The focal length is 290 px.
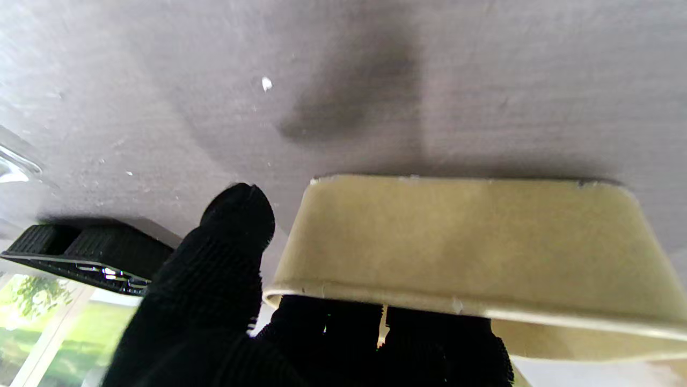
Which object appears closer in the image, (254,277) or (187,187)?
(254,277)

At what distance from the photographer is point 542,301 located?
0.08 metres

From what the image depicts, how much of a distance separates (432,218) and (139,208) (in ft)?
0.67

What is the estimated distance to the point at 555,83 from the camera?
8.0 cm

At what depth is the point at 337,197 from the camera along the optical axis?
11.7cm

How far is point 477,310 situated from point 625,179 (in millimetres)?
82

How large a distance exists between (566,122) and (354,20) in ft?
0.24

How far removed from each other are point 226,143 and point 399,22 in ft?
0.28

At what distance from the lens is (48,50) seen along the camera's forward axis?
0.317ft

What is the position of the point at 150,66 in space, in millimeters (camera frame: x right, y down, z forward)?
(-62, -46, 97)

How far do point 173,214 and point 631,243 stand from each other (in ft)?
0.78

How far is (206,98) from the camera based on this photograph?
10.5 cm

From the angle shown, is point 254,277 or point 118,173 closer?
point 254,277

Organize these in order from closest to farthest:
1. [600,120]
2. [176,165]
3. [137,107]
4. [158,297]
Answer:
[158,297]
[600,120]
[137,107]
[176,165]

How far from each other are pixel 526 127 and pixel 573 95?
15 mm

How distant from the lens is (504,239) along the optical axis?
9.3 cm

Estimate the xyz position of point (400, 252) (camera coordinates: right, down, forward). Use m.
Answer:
(0.021, 0.016, 0.097)

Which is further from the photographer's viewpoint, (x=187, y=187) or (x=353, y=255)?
(x=187, y=187)

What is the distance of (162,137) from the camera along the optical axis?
131mm

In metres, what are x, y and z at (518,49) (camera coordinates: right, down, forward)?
(0.046, -0.039, 0.073)

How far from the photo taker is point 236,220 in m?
0.08

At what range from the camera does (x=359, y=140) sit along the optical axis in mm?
113

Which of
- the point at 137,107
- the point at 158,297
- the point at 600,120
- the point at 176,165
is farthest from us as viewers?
the point at 176,165
